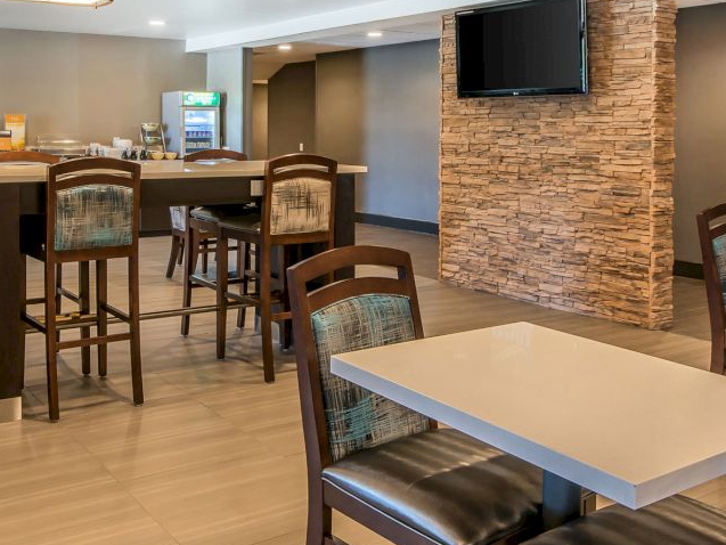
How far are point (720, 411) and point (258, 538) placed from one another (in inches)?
60.4

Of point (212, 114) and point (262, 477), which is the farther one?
point (212, 114)

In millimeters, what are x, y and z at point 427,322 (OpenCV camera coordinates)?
(418, 320, 5654)

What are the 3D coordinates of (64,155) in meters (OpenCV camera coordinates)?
(-3.21, -1.26, 8.85)

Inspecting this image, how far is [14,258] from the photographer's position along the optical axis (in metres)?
3.59

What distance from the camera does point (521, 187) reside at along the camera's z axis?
21.2ft

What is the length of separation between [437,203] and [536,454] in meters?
8.70

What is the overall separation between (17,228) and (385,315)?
2111mm

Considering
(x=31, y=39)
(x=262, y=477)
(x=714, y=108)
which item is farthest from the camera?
(x=31, y=39)

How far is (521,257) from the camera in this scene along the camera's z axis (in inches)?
257

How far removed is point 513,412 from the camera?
1.60 metres

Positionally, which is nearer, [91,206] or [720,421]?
[720,421]

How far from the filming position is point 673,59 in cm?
553

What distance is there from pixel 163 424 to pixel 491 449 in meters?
1.95

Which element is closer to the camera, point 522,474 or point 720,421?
point 720,421

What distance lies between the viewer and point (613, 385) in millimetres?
1807

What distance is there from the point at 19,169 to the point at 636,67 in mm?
3868

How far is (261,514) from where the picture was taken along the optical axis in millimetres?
2836

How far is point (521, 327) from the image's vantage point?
2309 millimetres

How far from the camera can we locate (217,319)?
15.9 ft

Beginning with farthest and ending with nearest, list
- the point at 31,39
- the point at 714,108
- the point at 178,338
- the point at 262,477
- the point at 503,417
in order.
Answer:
the point at 31,39 → the point at 714,108 → the point at 178,338 → the point at 262,477 → the point at 503,417

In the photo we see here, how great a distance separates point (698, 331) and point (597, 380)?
4.12m

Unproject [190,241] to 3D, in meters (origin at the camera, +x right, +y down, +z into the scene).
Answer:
(-1.08, -0.20, 5.23)
